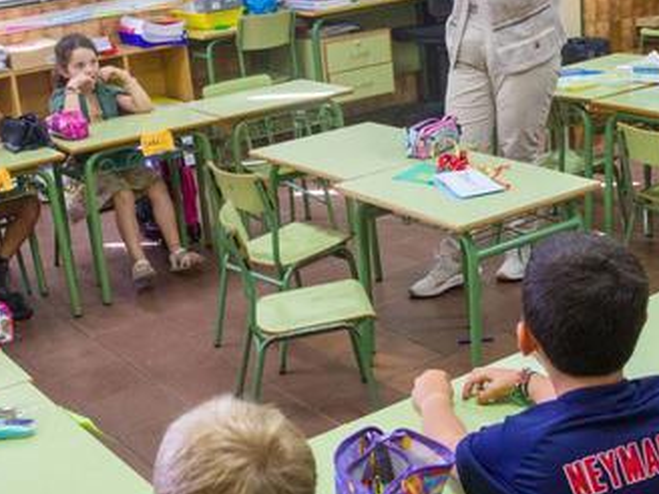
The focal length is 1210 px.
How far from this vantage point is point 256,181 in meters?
4.06

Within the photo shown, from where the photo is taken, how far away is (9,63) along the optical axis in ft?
22.1

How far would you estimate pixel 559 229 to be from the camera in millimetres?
3978

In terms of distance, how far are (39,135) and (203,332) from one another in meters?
1.10

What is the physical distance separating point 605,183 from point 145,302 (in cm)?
204

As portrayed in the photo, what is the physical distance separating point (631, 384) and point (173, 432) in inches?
31.5

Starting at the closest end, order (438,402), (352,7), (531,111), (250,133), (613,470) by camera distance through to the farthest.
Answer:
(613,470), (438,402), (531,111), (250,133), (352,7)

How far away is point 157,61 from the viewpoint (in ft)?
25.3

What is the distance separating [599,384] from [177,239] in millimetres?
3916

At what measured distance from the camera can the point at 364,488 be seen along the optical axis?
1.92m

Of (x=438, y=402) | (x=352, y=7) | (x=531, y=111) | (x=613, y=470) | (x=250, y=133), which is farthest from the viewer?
(x=352, y=7)

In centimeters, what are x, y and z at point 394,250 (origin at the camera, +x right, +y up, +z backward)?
(30, -2, -562)

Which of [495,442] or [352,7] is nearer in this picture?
[495,442]

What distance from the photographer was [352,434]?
223 cm

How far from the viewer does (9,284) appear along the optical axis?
5457 millimetres

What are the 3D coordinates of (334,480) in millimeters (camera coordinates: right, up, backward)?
(9, -416, -2134)

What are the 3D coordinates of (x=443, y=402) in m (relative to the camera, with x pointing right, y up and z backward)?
(0.21, -0.29, -2.24)

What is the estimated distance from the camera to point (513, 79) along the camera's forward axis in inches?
188

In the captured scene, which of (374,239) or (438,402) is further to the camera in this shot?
(374,239)

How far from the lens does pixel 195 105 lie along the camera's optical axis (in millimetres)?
5711

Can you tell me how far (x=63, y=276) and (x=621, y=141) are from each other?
2628mm

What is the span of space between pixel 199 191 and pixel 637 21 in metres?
4.02
